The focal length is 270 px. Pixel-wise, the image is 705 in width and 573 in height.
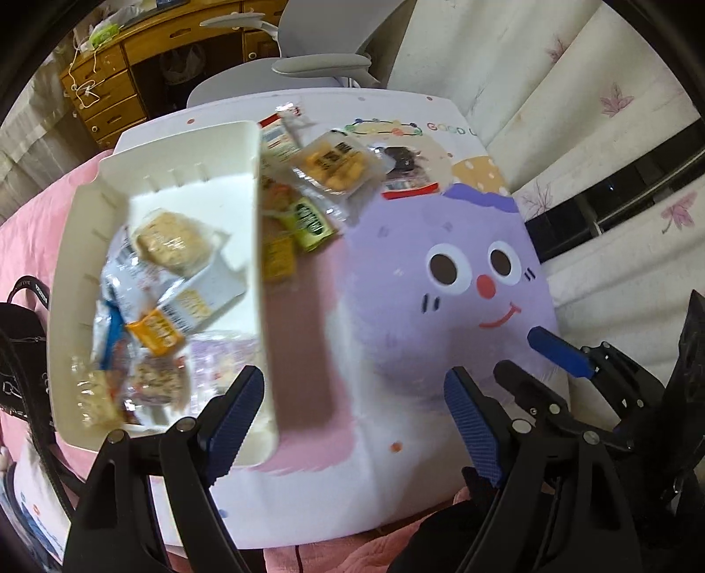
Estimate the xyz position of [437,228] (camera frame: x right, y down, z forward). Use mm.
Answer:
(112, -91, 333)

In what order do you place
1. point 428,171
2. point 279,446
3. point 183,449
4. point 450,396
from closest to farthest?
1. point 183,449
2. point 450,396
3. point 279,446
4. point 428,171

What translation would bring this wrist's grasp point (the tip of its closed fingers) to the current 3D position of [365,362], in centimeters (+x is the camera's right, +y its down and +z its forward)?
(1.6, 3.2, 14.4)

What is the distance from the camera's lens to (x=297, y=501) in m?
0.223

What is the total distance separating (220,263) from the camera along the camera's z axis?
0.777 ft

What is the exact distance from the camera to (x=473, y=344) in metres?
0.301

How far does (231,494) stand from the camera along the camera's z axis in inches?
8.38

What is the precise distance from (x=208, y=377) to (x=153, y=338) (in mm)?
77

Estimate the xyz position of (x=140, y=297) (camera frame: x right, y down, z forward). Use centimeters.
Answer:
(-20.5, 0.0, 20.6)

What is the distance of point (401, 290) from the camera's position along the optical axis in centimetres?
30.1

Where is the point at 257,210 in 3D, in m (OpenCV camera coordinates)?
(-0.078, -0.072, 0.207)

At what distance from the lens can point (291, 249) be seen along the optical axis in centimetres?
27.5

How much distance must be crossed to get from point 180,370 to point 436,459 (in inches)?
11.61

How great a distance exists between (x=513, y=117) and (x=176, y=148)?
0.490 meters

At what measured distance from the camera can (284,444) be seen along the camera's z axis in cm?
23.9

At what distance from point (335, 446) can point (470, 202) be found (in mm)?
367

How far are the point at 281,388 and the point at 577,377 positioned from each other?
0.260 metres

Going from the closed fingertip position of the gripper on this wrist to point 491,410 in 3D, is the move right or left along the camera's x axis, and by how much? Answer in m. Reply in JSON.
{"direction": "right", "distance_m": 0.049}

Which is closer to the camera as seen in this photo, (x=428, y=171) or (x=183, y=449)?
(x=183, y=449)

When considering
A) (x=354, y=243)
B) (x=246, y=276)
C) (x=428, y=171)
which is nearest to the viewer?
(x=246, y=276)

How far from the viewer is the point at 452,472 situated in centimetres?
25.8

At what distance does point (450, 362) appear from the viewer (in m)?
0.291

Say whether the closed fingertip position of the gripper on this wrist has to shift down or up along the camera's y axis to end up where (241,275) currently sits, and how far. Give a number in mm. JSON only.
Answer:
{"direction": "up", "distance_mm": 59}

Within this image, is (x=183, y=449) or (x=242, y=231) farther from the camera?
(x=242, y=231)

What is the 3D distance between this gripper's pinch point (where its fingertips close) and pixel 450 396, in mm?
50

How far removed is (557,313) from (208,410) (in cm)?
46.6

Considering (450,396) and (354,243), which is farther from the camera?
(354,243)
